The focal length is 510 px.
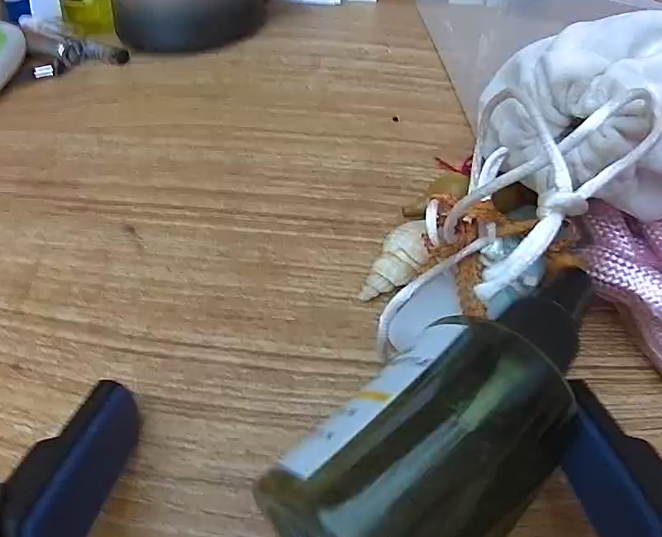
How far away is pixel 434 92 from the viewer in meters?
0.219

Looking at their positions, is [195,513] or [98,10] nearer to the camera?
[195,513]

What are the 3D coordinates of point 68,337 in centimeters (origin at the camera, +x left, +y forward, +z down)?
(7.4, 13.0, 2.0)

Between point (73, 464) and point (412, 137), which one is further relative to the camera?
point (412, 137)

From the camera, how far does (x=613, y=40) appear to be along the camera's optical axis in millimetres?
98

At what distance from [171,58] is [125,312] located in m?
0.156

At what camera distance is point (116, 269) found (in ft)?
0.480

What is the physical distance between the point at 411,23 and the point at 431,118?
4.09 inches

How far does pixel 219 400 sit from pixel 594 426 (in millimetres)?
86

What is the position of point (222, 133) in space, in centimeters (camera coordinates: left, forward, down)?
(4.3, 19.3, -5.3)

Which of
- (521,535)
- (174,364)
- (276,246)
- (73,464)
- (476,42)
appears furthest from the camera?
(476,42)

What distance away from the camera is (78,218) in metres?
0.160

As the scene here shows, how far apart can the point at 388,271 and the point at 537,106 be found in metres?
0.061

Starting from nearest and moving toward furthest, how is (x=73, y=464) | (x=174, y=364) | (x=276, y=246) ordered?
(x=73, y=464) → (x=174, y=364) → (x=276, y=246)

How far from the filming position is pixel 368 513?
0.212ft

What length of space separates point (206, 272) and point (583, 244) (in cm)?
10.9

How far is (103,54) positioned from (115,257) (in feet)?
0.470

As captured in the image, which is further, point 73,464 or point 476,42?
point 476,42

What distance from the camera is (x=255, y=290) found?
0.144m

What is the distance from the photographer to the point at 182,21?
0.218 metres

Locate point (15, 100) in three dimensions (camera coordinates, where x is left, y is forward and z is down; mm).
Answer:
(160, 210, -82)

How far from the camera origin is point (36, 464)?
0.245 feet

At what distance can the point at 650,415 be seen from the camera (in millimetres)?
118
